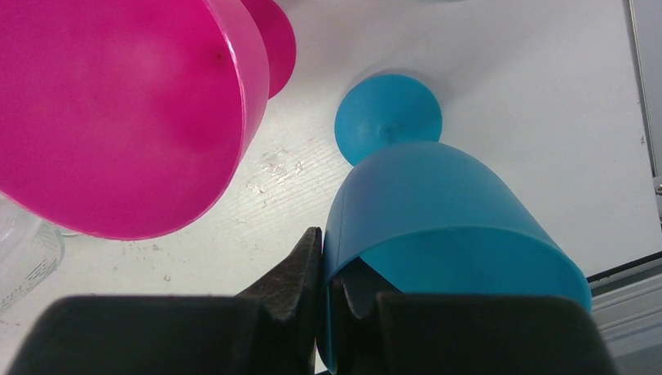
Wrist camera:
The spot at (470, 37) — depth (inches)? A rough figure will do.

9

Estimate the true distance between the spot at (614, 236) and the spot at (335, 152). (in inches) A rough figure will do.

10

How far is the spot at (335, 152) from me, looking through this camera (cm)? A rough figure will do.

27

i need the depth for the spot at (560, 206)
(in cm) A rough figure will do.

29

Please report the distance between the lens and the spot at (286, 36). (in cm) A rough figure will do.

23

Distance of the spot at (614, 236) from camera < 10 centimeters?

No.

